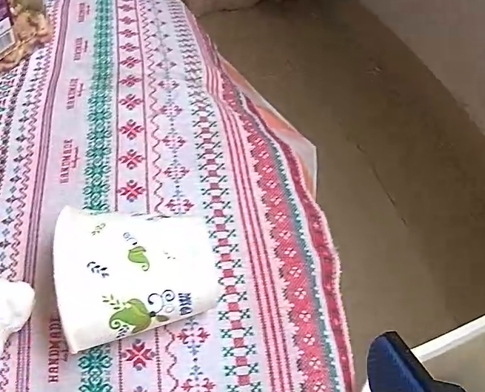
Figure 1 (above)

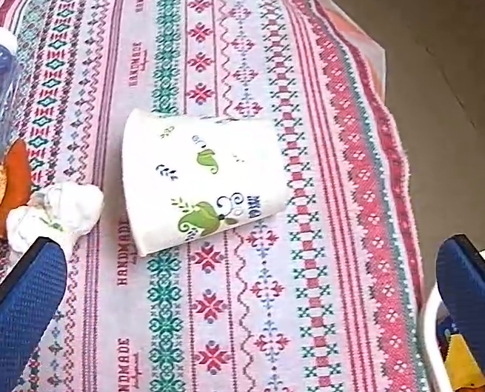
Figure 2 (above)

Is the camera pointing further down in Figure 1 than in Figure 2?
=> no
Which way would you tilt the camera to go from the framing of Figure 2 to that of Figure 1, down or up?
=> up
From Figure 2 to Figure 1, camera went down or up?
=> up
